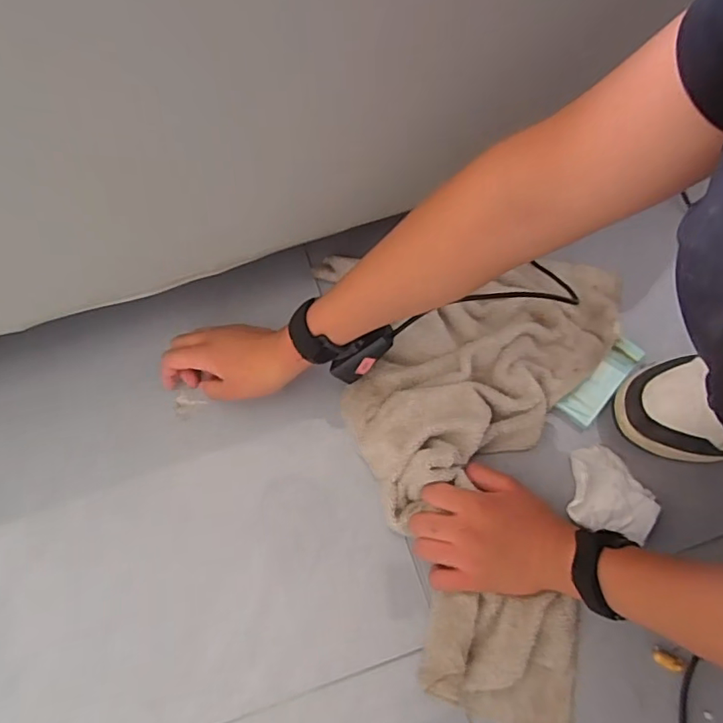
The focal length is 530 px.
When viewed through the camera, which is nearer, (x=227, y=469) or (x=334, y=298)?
(x=334, y=298)

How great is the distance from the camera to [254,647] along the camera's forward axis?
47.8 cm

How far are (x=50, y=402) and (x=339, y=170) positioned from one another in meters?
0.393

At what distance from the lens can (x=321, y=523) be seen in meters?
0.517

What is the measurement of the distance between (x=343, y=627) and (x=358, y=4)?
1.649 feet

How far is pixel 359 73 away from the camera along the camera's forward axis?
1.379 feet

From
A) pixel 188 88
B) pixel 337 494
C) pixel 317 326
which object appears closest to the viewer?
pixel 188 88

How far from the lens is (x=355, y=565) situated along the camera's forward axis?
50.2 cm

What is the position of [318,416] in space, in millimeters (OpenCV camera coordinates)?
(-44, 57, 544)

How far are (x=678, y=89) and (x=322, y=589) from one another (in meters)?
0.464

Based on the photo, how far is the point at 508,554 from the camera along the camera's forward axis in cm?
43.8

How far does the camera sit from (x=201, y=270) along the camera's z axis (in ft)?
1.739

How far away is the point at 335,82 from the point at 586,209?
234mm

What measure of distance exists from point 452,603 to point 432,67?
451mm

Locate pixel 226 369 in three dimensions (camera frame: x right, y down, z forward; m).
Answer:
(-0.132, 0.008, 0.520)

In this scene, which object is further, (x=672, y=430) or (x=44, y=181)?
(x=672, y=430)

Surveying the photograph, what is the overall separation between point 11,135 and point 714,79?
1.394 feet

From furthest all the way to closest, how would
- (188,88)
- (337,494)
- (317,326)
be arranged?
(337,494) > (317,326) > (188,88)

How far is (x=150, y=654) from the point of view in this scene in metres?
0.485

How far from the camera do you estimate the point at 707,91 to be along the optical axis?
22.6cm

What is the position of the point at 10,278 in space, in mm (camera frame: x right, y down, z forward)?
(-299, -70, 462)

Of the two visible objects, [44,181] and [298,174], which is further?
[298,174]

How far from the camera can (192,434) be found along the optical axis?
0.561 m
